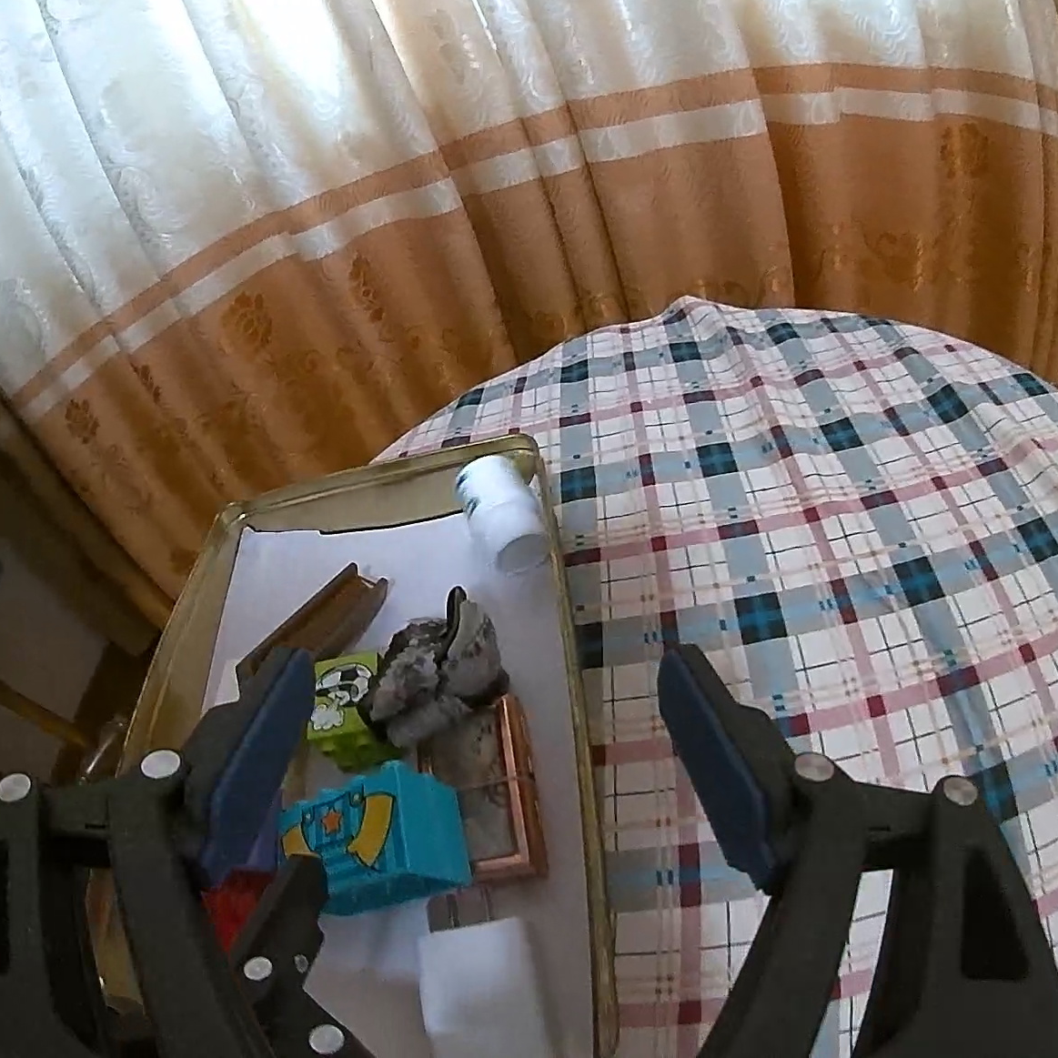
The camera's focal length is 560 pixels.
What would a ruler say the white bottle is, lengthwise? Looks like 6cm.
For my lab report, what is the width of the white bottle? 4cm
ok so the checked tablecloth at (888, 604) and the white bottle, which one is further away from the camera in this shot The white bottle, it's more distant.
